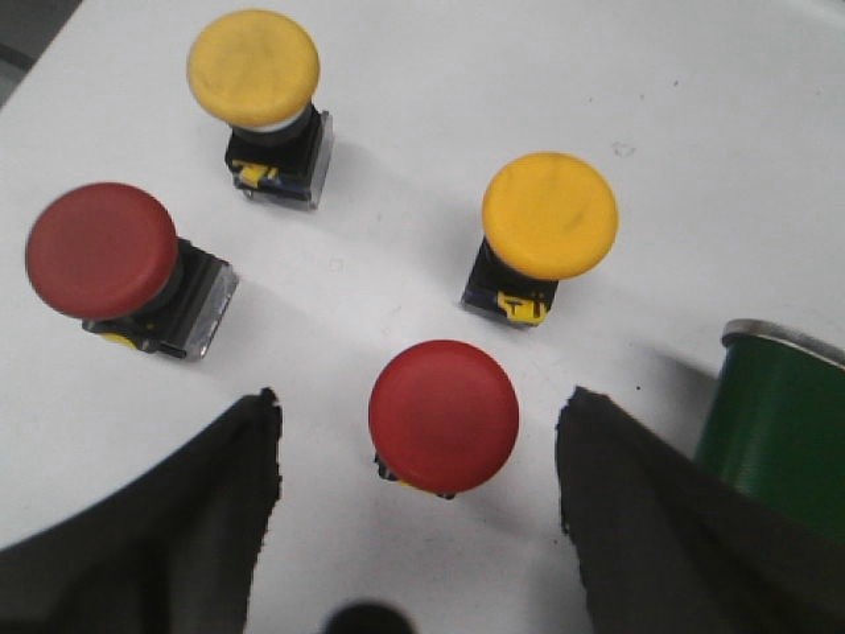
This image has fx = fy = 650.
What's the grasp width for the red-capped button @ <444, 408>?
0.038 meters
